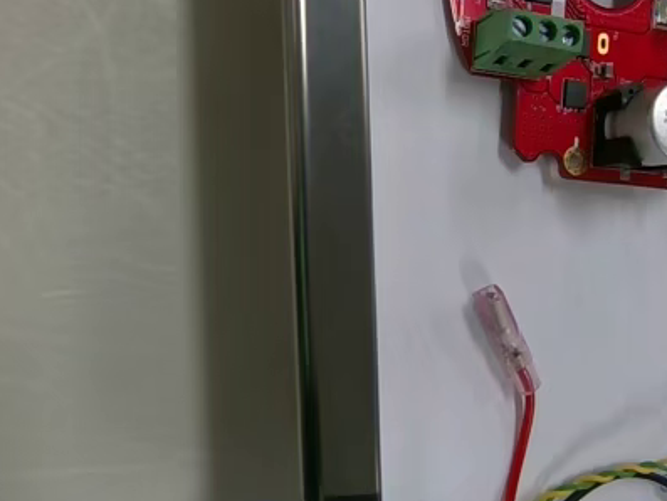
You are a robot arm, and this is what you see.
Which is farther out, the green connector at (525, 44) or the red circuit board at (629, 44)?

the red circuit board

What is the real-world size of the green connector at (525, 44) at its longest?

approximately 2.5 centimetres

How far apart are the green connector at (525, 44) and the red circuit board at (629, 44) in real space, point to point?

approximately 4.1 centimetres

